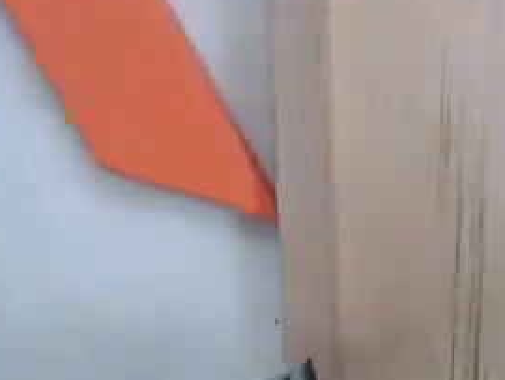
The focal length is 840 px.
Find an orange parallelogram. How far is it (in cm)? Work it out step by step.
Pixel: (109, 42)
Opposite edges: (66, 107), (184, 32)
Span in the image = sqrt((184 - 66)^2 + (107 - 32)^2) = 140 px
Actual span ≈ 2.7 cm
Distance = focal length * actual span / span in the image = 840 * 2.7 / 140 = 16.2 cm
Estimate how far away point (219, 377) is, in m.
0.173
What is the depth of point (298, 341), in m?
0.162
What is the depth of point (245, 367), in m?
0.172
